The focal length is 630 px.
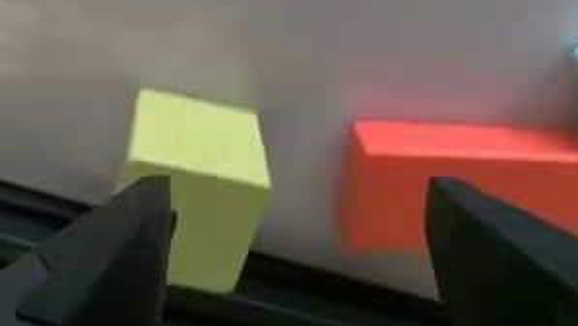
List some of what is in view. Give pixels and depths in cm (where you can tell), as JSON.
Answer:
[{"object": "red block", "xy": [478, 177]}, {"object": "green block", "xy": [196, 185], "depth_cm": 13.1}]

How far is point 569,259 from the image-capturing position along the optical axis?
78 mm

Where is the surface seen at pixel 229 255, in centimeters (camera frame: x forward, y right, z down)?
(14.2, -1.4, 2.0)

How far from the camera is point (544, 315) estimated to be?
0.251 ft

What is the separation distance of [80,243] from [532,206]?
0.119 metres

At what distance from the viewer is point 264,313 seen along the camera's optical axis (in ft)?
0.548

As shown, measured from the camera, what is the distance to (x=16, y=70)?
0.141 m

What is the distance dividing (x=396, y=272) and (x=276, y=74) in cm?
7.0

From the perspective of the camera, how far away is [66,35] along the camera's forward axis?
0.138 m

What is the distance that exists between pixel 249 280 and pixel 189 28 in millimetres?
70

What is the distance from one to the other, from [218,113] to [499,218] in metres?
0.077

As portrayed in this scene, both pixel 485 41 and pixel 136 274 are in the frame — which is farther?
pixel 485 41

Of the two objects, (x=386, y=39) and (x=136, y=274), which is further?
(x=386, y=39)

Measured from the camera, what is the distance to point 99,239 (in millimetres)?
79

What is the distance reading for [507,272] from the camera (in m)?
0.084

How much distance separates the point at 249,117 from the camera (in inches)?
5.99

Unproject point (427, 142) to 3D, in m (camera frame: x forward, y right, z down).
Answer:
(0.154, 0.032, -0.005)

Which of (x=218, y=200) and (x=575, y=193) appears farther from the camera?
(x=575, y=193)
